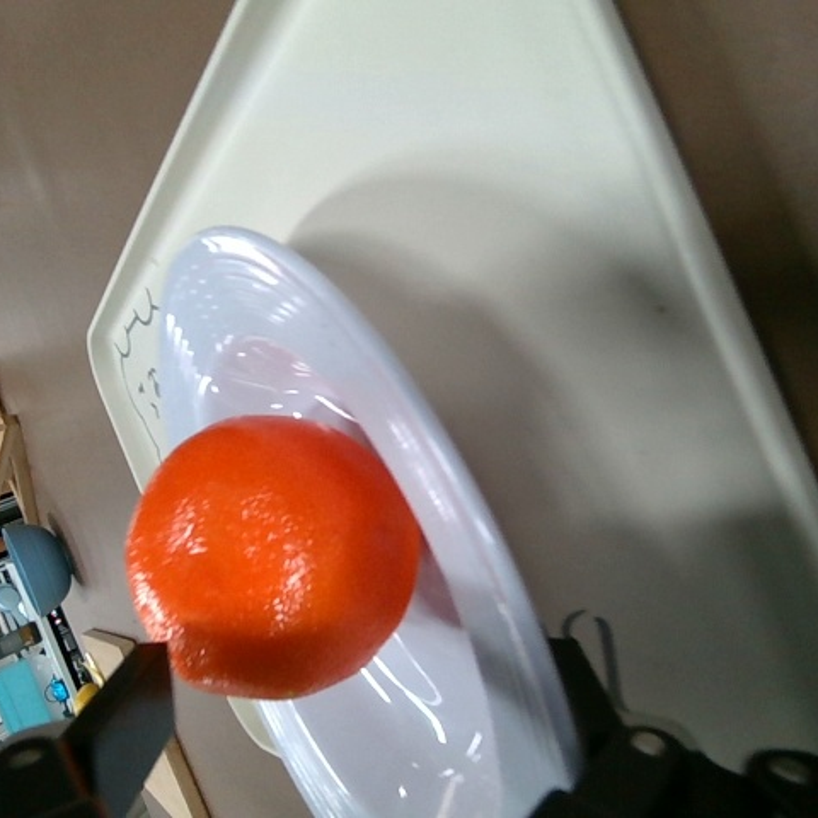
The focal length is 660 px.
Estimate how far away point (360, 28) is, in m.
0.159
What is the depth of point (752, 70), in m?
0.101
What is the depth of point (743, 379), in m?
0.112
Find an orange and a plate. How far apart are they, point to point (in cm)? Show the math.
Orange: at (271, 553), depth ≈ 14.7 cm
Plate: at (367, 365), depth ≈ 12.1 cm
Gap in the image plane ≈ 4.6 cm
Depth gap = 14.7 − 12.1 = 2.6 cm
Total distance = √(gap in the image plane² + depth gap²) = √(4.6² + 2.6²) = 5.3 cm
